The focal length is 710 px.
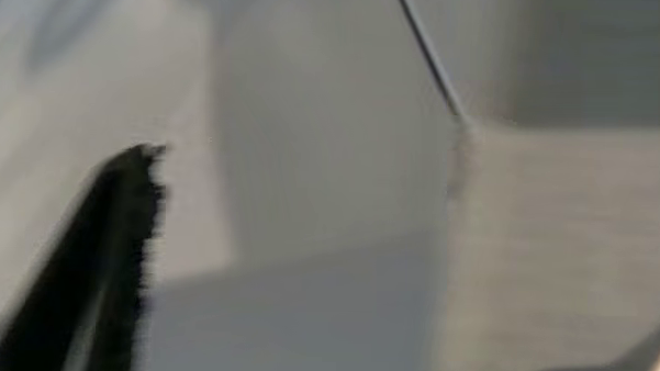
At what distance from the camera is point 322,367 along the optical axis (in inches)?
8.17

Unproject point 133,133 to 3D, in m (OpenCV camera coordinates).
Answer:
(-0.092, -0.024, 0.320)

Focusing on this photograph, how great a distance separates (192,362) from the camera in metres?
0.216

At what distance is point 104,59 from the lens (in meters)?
0.377

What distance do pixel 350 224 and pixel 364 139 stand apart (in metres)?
0.046

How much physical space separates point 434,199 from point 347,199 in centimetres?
3.1

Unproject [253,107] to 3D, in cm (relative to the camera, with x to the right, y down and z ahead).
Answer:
(-3.5, -3.5, 31.5)

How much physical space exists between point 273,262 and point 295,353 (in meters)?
0.039

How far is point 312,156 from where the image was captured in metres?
0.280

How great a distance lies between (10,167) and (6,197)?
2.2 centimetres

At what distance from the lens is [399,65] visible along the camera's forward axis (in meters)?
0.316

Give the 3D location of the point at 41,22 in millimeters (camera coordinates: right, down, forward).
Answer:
(-185, -105, 435)

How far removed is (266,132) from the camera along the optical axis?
0.299 meters

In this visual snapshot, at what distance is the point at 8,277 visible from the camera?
10.21 inches

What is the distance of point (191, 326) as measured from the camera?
0.227 meters

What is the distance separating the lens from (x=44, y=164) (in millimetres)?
315

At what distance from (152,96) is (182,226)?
3.97 inches

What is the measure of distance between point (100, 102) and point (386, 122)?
0.150m
